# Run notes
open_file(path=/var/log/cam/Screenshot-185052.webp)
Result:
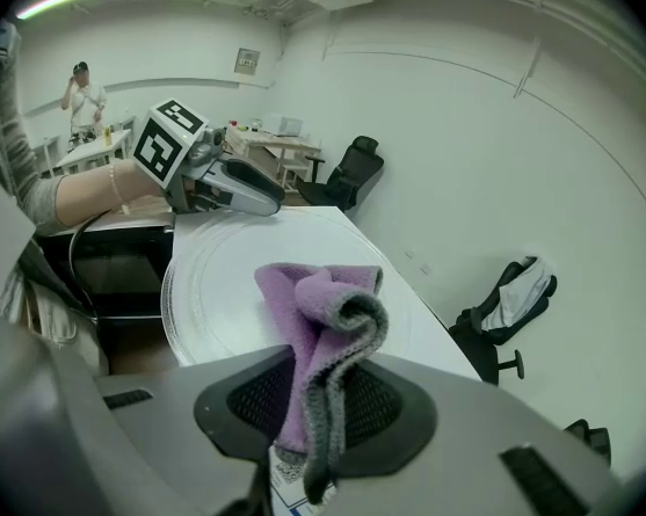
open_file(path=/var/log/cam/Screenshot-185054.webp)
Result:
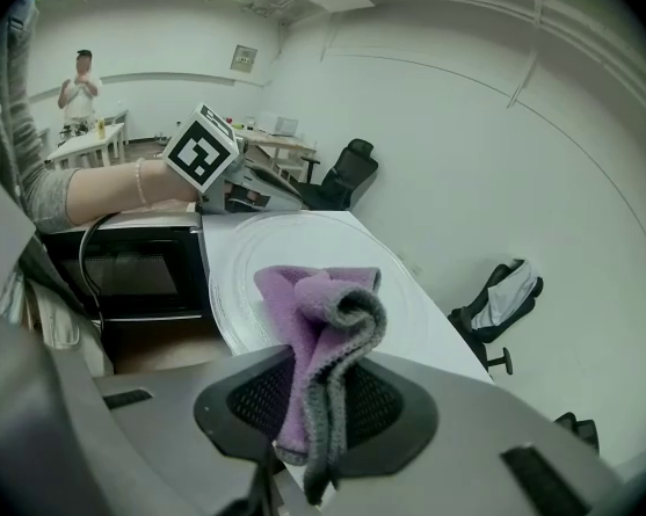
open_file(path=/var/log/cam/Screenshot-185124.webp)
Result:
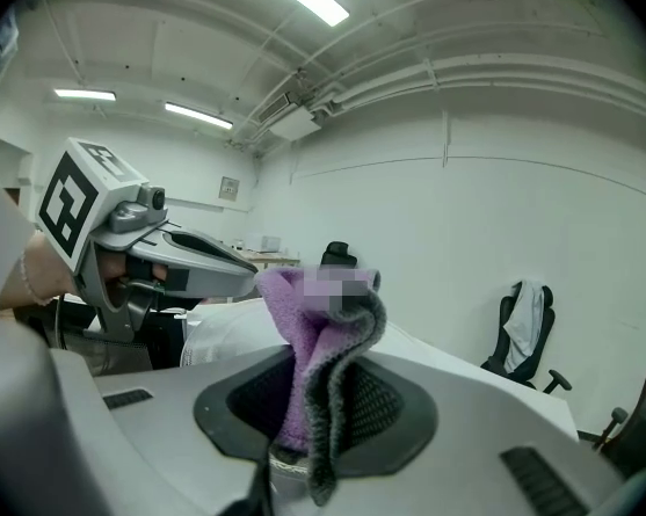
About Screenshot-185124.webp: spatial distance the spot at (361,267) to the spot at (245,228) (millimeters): 3877
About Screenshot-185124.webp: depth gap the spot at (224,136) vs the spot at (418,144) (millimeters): 1786
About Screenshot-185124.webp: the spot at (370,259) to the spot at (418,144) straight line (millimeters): 1401
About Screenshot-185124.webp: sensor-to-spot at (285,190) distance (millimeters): 3368
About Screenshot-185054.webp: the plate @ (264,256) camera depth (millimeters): 187
